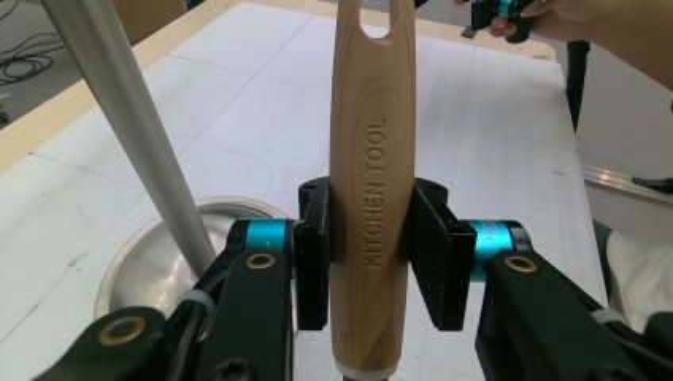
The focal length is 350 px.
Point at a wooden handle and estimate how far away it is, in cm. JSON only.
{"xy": [372, 138], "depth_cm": 8.9}
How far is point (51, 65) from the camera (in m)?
1.534
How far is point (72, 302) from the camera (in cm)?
23.1
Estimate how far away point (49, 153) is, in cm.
32.1
